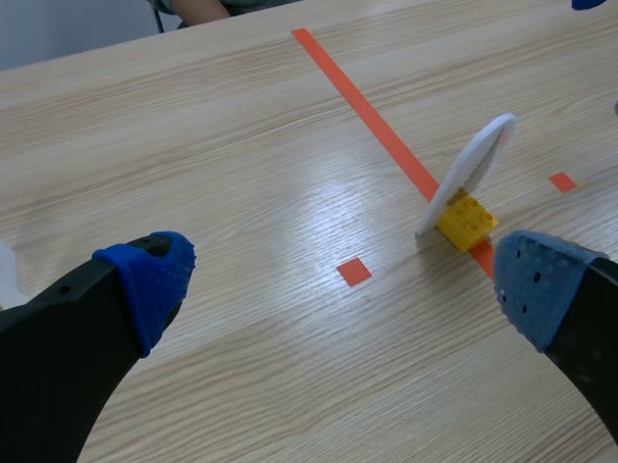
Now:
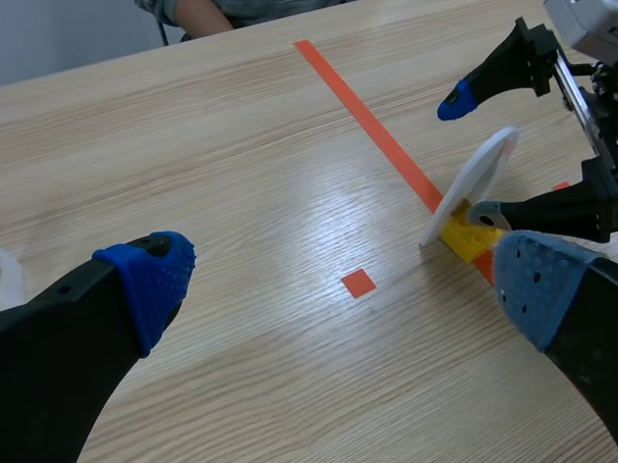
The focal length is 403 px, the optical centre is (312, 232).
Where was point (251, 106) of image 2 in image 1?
[248, 94]
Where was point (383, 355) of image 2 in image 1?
[379, 343]
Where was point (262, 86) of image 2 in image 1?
[259, 74]
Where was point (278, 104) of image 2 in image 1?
[275, 92]
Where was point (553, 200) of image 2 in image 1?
moved
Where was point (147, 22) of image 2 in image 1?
[142, 10]
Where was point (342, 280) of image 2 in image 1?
[337, 269]
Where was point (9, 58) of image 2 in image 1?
[3, 46]
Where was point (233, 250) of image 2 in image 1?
[228, 238]
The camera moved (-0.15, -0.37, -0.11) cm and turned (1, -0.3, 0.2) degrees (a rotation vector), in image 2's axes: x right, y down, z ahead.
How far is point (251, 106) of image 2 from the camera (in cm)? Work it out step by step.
Match in image 1: (248, 94)
Lens distortion: small
With the camera's turn undone = (248, 94) rotated by (-1, 0.3, -0.2) degrees = (250, 102)
Disparity in y = 102 - 106 = -4 px, too small to triangulate
Estimated depth ≈ 42.2 cm
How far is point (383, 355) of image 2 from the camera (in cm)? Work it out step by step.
Match in image 1: (379, 343)
Lens distortion: small
With the camera's turn undone = (379, 343) rotated by (-1, 0.3, -0.2) degrees = (382, 350)
Disparity in y = 350 - 355 = -5 px, too small to triangulate
Estimated depth ≈ 27.5 cm
